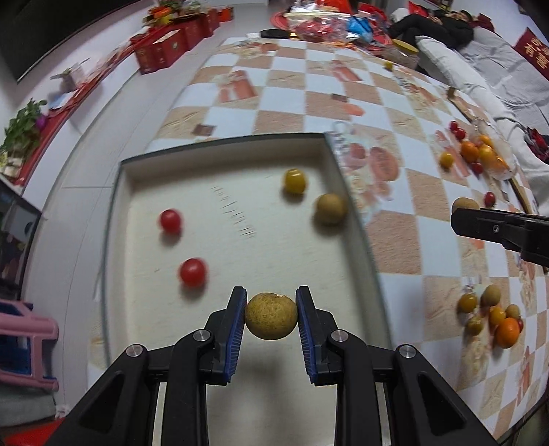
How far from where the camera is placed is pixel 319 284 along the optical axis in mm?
176

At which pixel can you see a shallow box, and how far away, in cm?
(218, 148), 20.2 cm

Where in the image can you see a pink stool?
[14, 341]

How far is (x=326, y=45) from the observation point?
1.325 ft

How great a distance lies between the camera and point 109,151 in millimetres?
986

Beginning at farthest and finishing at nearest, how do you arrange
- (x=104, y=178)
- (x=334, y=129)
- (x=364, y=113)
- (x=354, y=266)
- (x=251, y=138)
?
1. (x=104, y=178)
2. (x=364, y=113)
3. (x=334, y=129)
4. (x=251, y=138)
5. (x=354, y=266)

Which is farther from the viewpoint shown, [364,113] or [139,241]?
[364,113]

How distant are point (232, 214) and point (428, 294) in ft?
0.675

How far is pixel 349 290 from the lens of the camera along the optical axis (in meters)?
0.176

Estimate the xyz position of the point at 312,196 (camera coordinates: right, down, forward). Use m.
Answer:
(0.036, -0.026, 0.212)

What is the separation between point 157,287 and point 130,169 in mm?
123

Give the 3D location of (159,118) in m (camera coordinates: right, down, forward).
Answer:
(-0.670, -0.623, 1.090)

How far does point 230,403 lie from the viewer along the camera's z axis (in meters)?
0.130

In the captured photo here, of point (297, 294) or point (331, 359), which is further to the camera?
point (297, 294)

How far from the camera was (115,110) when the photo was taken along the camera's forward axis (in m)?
1.151

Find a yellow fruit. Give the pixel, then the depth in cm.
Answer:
[294, 180], 19.7 cm

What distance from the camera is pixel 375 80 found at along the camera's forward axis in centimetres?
33.6

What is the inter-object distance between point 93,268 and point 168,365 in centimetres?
99.5

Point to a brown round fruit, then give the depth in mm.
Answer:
[271, 315], 99 mm

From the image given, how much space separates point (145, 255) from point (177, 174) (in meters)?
0.088

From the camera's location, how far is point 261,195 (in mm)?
208
